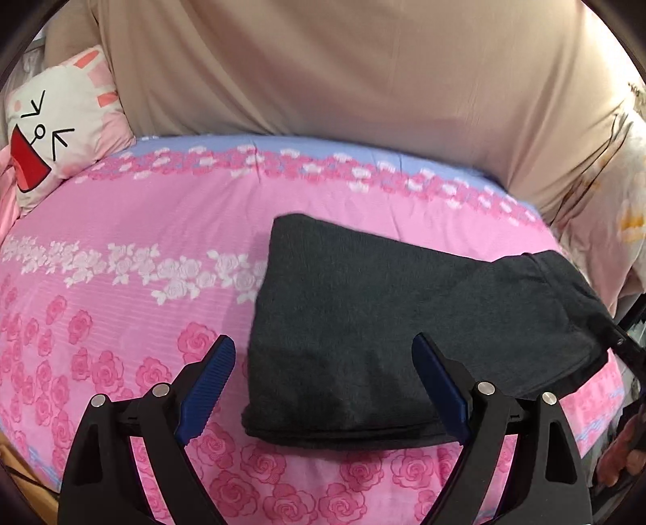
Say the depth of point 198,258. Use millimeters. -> roughly 246 mm
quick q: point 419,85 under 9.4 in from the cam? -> no
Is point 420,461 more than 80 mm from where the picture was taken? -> yes
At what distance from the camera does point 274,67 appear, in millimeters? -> roughly 359 mm
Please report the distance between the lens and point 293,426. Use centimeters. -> roughly 13.7 cm
